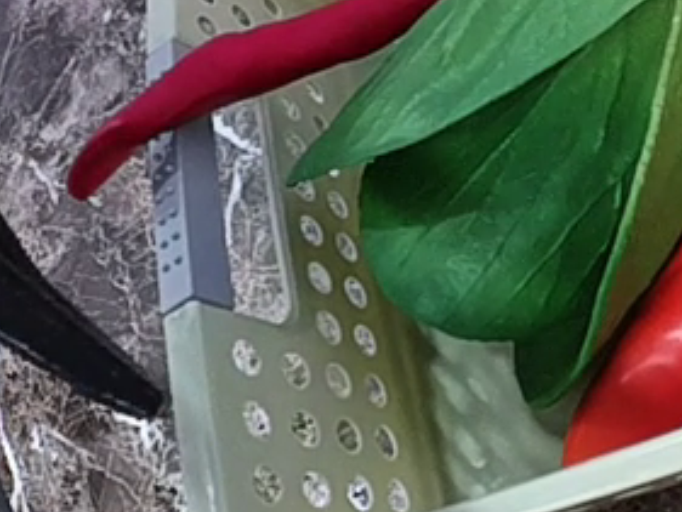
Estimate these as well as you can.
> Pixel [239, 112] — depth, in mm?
223 mm
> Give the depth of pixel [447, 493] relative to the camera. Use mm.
218 mm
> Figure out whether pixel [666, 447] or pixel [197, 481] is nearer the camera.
pixel [666, 447]
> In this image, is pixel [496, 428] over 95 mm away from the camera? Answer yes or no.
yes
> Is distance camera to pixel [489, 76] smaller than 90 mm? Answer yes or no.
no
